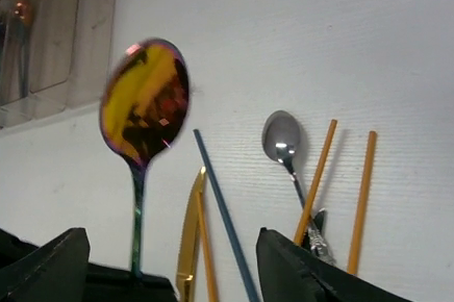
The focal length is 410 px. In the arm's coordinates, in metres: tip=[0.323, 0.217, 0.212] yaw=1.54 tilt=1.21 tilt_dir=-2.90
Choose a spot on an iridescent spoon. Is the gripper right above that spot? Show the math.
Iridescent spoon: pixel (147, 94)
Where the gripper would land: (337, 266)
Offset right in the image ≈ 0.003 m
Offset up in the image ≈ 0.049 m
Image right, in the arm's axes = (cos(yaw), sin(yaw)) = (cos(1.54), sin(1.54)) = (0.031, 1.000)
Image up, in the arm's axes = (-sin(yaw), cos(yaw)) = (-1.000, 0.031)
Move = offset right * image right + offset up * image up = 0.003 * (0.031, 1.000) + 0.049 * (-1.000, 0.031) = (-0.049, 0.005) m
Target = tip + move = (0.323, 0.217) + (-0.049, 0.005) = (0.274, 0.222) m
Distance to move = sqrt((-0.049)^2 + 0.005^2) = 0.049 m
Lined up (within 0.02 m)? 0.049 >= 0.02, so no
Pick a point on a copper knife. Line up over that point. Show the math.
Copper knife: pixel (186, 271)
Where the gripper would land: (337, 266)
Offset right in the image ≈ -0.137 m
Offset up in the image ≈ 0.002 m
Image right, in the arm's axes = (cos(yaw), sin(yaw)) = (cos(1.54), sin(1.54)) = (0.031, 1.000)
Image up, in the arm's axes = (-sin(yaw), cos(yaw)) = (-1.000, 0.031)
Move = offset right * image right + offset up * image up = -0.137 * (0.031, 1.000) + 0.002 * (-1.000, 0.031) = (-0.006, -0.137) m
Target = tip + move = (0.323, 0.217) + (-0.006, -0.137) = (0.317, 0.080) m
Distance to move = sqrt((-0.006)^2 + (-0.137)^2) = 0.137 m
Lined up before the move (within 0.02 m)? 0.137 >= 0.02, so no
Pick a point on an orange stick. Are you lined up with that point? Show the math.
Orange stick: pixel (332, 125)
Where the gripper would land: (337, 266)
Offset right in the image ≈ 0.014 m
Offset up in the image ≈ 0.105 m
Image right, in the arm's axes = (cos(yaw), sin(yaw)) = (cos(1.54), sin(1.54)) = (0.031, 1.000)
Image up, in the arm's axes = (-sin(yaw), cos(yaw)) = (-1.000, 0.031)
Move = offset right * image right + offset up * image up = 0.014 * (0.031, 1.000) + 0.105 * (-1.000, 0.031) = (-0.105, 0.017) m
Target = tip + move = (0.323, 0.217) + (-0.105, 0.017) = (0.218, 0.234) m
Distance to move = sqrt((-0.105)^2 + 0.017^2) = 0.106 m
Lined up (within 0.02 m)? 0.106 >= 0.02, so no
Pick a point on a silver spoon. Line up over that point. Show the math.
Silver spoon: pixel (281, 134)
Where the gripper would land: (337, 266)
Offset right in the image ≈ -0.030 m
Offset up in the image ≈ 0.110 m
Image right, in the arm's axes = (cos(yaw), sin(yaw)) = (cos(1.54), sin(1.54)) = (0.031, 1.000)
Image up, in the arm's axes = (-sin(yaw), cos(yaw)) = (-1.000, 0.031)
Move = offset right * image right + offset up * image up = -0.030 * (0.031, 1.000) + 0.110 * (-1.000, 0.031) = (-0.111, -0.027) m
Target = tip + move = (0.323, 0.217) + (-0.111, -0.027) = (0.212, 0.190) m
Distance to move = sqrt((-0.111)^2 + (-0.027)^2) = 0.114 m
Lined up before the move (within 0.02 m)? 0.114 >= 0.02, so no
